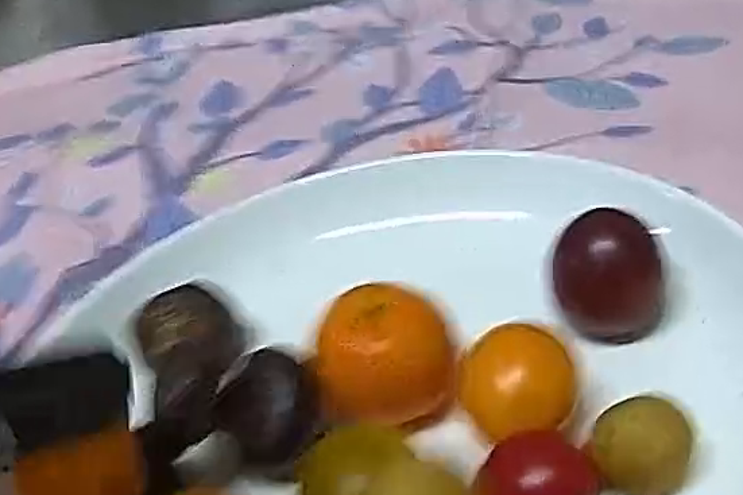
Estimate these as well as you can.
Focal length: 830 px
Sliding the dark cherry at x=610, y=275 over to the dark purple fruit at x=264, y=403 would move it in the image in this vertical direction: down.
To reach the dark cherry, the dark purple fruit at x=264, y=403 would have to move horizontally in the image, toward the right.
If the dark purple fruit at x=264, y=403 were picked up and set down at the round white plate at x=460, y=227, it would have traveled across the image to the right.
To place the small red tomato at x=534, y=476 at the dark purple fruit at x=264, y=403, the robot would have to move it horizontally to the left in the image.
